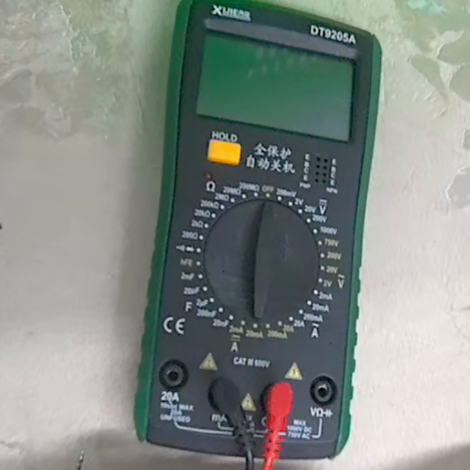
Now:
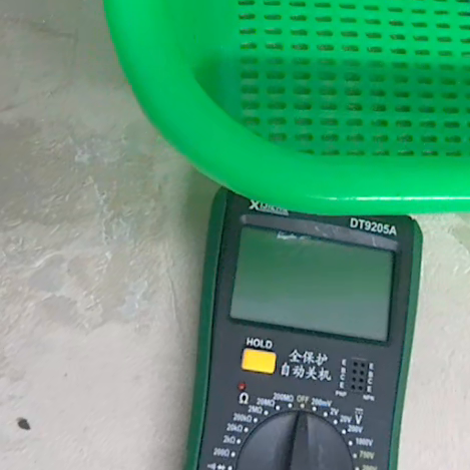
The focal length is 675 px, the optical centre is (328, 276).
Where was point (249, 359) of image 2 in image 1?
[214, 150]
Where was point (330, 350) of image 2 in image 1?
[293, 145]
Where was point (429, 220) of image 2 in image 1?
[388, 43]
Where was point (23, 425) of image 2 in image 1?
out of view
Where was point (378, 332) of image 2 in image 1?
[340, 132]
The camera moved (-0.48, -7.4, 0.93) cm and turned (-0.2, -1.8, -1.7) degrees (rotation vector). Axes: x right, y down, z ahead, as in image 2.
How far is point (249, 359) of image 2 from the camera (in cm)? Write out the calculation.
Same point in image 1: (214, 150)
Lens distortion: small, but non-square pixels can throw off triangulation
Estimated depth: about 24.8 cm
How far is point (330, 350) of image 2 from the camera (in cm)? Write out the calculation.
Same point in image 1: (293, 145)
Lens distortion: small, but non-square pixels can throw off triangulation
Estimated depth: about 25.5 cm
